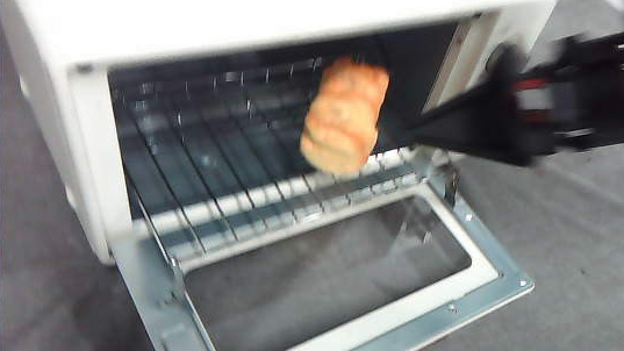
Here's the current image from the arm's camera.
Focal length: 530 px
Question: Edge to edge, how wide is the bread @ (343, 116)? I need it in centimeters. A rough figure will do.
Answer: 5

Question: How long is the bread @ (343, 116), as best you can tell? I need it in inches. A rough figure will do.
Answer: 3

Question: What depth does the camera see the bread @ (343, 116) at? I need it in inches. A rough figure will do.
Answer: 15

